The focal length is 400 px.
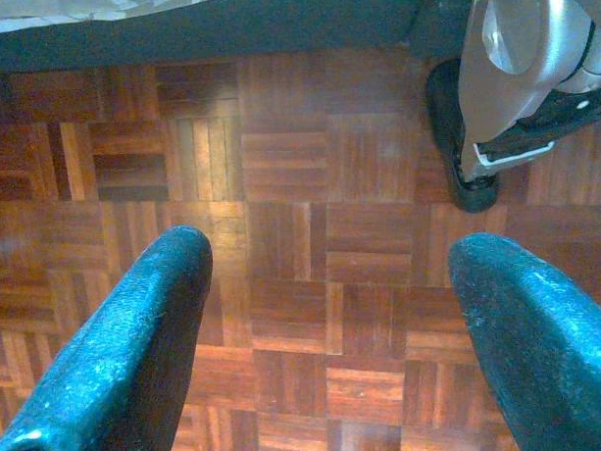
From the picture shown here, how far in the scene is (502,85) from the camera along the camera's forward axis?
0.824 ft

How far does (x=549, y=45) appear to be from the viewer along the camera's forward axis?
201 millimetres

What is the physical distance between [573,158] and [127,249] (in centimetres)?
74.0

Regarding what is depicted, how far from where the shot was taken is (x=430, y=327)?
66.5 centimetres

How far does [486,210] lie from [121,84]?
0.621 m

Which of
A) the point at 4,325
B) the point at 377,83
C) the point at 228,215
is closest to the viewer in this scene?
the point at 377,83

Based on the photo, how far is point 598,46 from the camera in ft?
0.628

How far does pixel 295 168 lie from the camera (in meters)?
0.641

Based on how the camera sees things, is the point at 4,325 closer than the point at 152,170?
No

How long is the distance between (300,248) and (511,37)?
482mm

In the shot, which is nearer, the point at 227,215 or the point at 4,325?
the point at 227,215

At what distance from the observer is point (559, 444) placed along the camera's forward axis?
0.064m

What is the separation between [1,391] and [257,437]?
0.547 meters

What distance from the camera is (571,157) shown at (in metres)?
0.580

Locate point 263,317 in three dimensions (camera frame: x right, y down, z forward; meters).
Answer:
(-0.068, 0.163, 0.708)

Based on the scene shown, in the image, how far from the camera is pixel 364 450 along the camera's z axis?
73.8cm

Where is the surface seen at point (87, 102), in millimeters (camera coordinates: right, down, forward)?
(-358, -207, 664)

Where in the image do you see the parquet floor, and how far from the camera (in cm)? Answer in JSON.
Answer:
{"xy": [279, 191], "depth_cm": 65.4}
